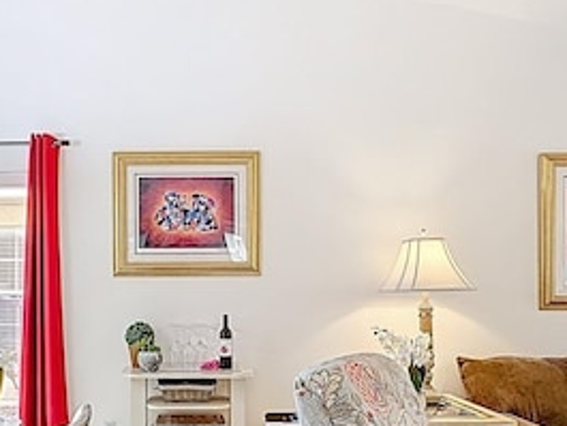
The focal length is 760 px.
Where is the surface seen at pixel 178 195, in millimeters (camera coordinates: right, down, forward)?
(-616, -94, 4377)

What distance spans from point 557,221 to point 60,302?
2.89 meters

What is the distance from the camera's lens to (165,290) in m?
4.34

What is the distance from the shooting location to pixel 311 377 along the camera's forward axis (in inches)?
96.3

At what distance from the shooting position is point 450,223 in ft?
15.0

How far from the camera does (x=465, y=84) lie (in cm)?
462

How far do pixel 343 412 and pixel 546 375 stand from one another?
2.03 meters

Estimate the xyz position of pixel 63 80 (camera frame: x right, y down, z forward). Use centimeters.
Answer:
(-128, -76, 434)

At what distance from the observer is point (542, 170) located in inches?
182

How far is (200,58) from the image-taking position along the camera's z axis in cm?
444

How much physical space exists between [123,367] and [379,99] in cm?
215

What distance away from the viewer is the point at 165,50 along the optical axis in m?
4.42

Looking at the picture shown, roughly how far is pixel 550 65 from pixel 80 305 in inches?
120

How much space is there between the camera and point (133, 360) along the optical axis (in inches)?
161

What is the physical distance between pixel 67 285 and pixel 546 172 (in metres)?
2.84

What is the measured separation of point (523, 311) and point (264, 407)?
160 cm

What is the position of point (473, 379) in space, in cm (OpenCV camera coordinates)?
(99, 89, 409)

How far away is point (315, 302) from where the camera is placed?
4.43 meters
